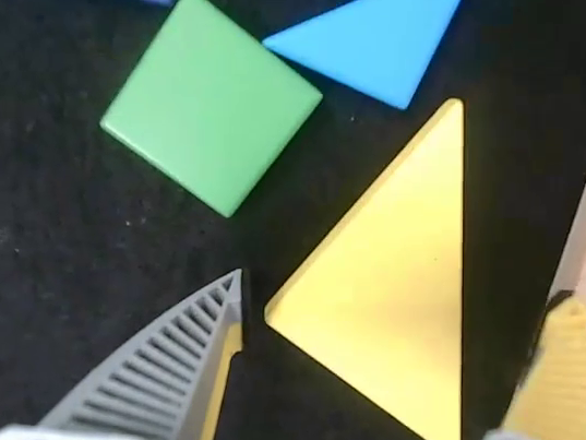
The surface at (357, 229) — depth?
About 11.1 centimetres from the camera.

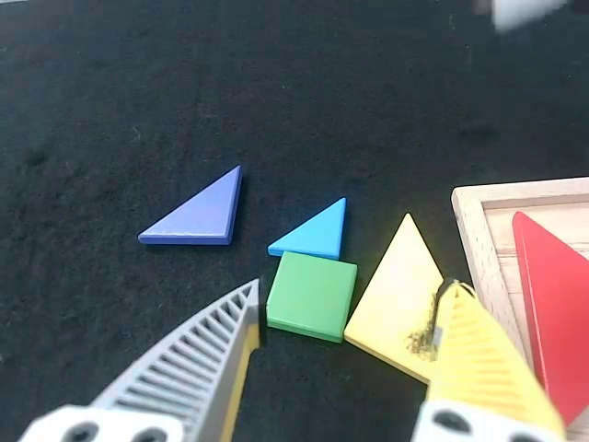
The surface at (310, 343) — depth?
About 17.9 centimetres from the camera.

